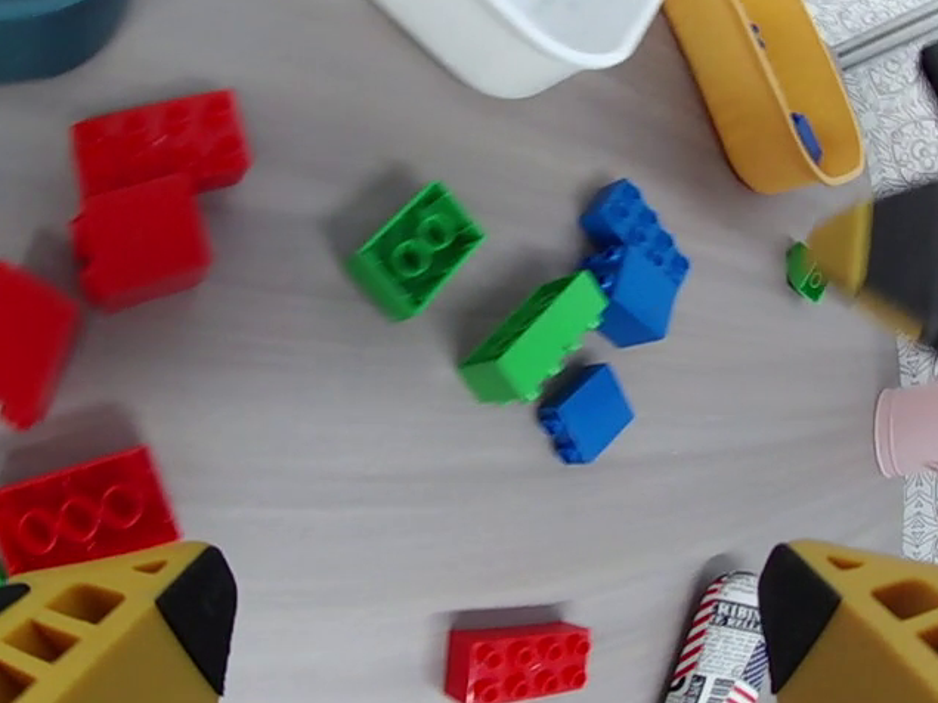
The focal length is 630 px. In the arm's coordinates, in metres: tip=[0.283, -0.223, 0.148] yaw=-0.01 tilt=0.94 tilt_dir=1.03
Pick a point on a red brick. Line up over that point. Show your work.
Red brick: at (516, 659)
Where the gripper would land: (254, 524)
Gap right in the image: about 0.101 m
Gap up in the image: about -0.057 m
Image right, in the arm's axes = (cos(yaw), sin(yaw)) = (cos(-0.01), sin(-0.01)) = (1.000, -0.010)
Image up, in the arm's axes = (-sin(yaw), cos(yaw)) = (0.010, 1.000)
Move = gap right * image right + gap up * image up = 0.101 * (1.000, -0.010) + (-0.057) * (0.010, 1.000) = (0.100, -0.058) m
New position = tip + move = (0.283, -0.223) + (0.100, -0.058) = (0.383, -0.281) m
Distance to move = sqrt(0.100^2 + (-0.058)^2) = 0.116 m
Already lined up (within 0.02 m)? 0.116 >= 0.02, so no
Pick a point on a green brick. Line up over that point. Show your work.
Green brick: at (531, 338)
Where the gripper would land: (254, 524)
Gap right in the image: about 0.097 m
Gap up in the image: about 0.075 m
Image right, in the arm's axes = (cos(yaw), sin(yaw)) = (cos(-0.01), sin(-0.01)) = (1.000, -0.010)
Image up, in the arm's axes = (-sin(yaw), cos(yaw)) = (0.010, 1.000)
Move = gap right * image right + gap up * image up = 0.097 * (1.000, -0.010) + 0.075 * (0.010, 1.000) = (0.098, 0.074) m
New position = tip + move = (0.283, -0.223) + (0.098, 0.074) = (0.381, -0.149) m
Distance to move = sqrt(0.098^2 + 0.074^2) = 0.123 m
Already lined up (within 0.02 m)? 0.123 >= 0.02, so no
